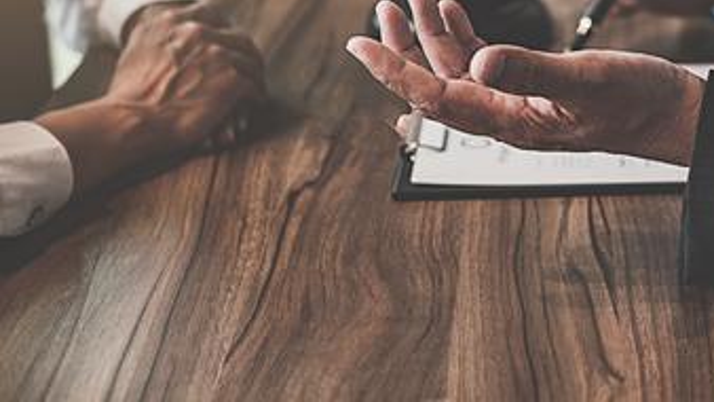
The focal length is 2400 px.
* **the black clipboard at [501, 191] range from camera:** 4 feet
* **range to the clipboard at [605, 166]:** 4 feet
